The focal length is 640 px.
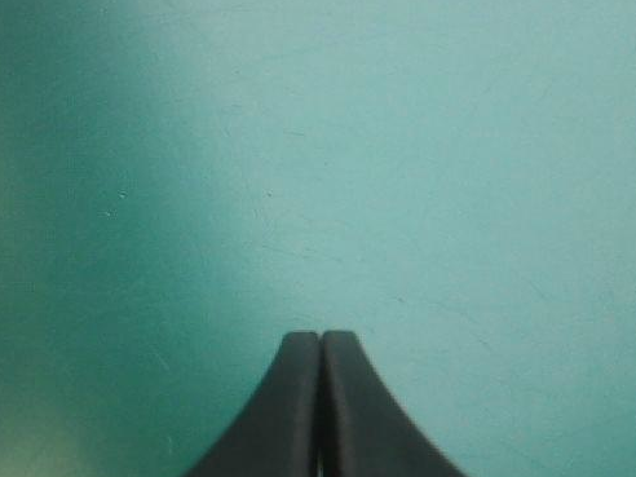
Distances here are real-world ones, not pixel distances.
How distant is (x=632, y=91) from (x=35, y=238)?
0.39m

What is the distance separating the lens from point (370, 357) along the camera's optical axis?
0.37m

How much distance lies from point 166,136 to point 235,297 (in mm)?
113

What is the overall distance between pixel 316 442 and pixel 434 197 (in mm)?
316

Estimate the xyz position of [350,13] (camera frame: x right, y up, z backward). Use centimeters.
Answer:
(2.2, 15.2, -42.6)

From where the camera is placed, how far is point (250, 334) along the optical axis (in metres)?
0.37

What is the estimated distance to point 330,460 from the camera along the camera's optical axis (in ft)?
0.32

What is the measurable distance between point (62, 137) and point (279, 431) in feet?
1.19

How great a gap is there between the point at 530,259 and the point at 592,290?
40 millimetres

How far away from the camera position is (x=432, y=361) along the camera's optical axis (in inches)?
14.66

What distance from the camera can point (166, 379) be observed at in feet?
1.20

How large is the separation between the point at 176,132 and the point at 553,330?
25.8 cm

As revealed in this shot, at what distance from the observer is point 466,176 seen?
40.2 centimetres

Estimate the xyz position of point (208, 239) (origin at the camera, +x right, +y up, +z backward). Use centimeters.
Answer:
(-6.6, -0.1, -38.6)

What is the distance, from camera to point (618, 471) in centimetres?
36.1

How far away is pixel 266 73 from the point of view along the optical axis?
1.359 ft

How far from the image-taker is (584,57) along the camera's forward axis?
0.43 meters

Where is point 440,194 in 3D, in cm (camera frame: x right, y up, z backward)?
(7.6, 2.8, -39.8)
